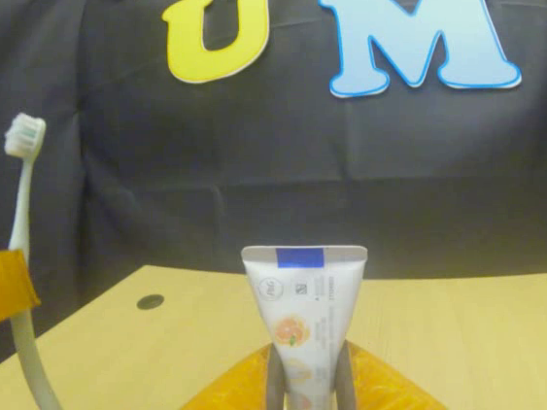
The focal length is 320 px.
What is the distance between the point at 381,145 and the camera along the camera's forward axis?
52.8cm

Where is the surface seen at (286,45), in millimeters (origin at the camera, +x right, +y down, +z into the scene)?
(16, -378, 569)

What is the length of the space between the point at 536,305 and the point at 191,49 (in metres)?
0.90

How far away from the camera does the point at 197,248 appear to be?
75.9 cm

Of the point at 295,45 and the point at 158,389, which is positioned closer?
the point at 158,389

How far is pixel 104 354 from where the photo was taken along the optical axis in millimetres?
349

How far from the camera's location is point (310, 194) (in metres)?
0.61

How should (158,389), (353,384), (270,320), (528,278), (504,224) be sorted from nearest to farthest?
(353,384) < (270,320) < (158,389) < (528,278) < (504,224)

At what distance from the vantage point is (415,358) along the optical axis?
11.33 inches

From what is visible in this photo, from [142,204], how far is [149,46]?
1.654ft

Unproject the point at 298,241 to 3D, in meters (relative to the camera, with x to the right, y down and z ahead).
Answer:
(0.052, 0.086, 0.639)

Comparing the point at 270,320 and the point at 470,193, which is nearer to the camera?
the point at 270,320

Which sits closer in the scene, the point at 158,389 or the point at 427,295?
the point at 158,389

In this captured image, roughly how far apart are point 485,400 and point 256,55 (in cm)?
74.7

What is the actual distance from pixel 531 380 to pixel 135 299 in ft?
2.02

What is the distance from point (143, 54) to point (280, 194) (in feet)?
1.97

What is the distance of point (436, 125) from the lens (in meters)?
0.47

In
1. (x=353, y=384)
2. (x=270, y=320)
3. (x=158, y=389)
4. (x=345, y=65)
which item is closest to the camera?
(x=353, y=384)

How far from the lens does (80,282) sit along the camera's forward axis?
30.80 inches

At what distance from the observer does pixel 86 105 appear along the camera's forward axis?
0.81 m

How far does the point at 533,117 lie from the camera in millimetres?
380

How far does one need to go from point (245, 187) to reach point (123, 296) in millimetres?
359

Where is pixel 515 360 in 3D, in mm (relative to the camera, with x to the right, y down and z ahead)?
(271, 199, 229)
